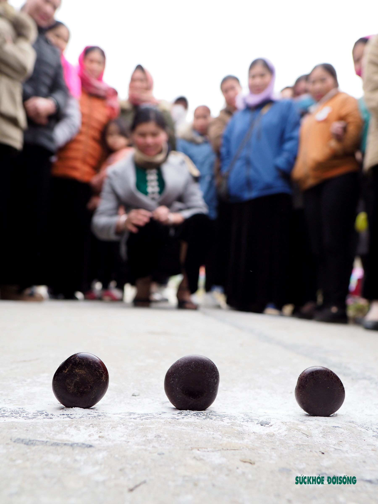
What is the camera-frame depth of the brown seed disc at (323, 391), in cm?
80.1
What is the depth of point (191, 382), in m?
0.798
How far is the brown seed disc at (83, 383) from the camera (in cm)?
77.5
